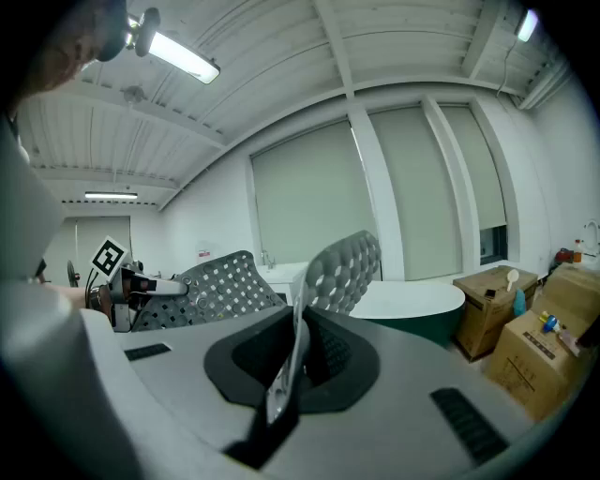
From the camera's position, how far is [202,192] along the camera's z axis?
2467 mm

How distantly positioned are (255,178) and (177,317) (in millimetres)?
1888

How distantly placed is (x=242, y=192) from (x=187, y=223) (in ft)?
7.39

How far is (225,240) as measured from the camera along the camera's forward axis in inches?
93.51

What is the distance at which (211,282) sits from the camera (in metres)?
0.26

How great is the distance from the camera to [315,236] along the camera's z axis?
139.9cm

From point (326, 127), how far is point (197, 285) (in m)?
1.44

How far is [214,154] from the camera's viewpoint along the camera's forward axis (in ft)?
6.53

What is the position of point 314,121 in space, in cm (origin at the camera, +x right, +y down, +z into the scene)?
(12.8, -108.1, 110.4)

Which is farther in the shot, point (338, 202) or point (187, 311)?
point (338, 202)

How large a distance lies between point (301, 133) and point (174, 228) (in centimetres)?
372.6

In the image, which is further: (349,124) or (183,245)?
(183,245)

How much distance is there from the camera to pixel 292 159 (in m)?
1.36

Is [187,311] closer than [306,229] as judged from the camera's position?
Yes

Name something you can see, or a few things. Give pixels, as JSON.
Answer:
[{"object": "mat", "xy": [343, 273]}]

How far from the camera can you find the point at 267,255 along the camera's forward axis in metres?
1.92

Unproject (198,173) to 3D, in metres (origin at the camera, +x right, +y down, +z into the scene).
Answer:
(-1.952, -1.204, 2.222)

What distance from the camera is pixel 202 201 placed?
2.53 meters
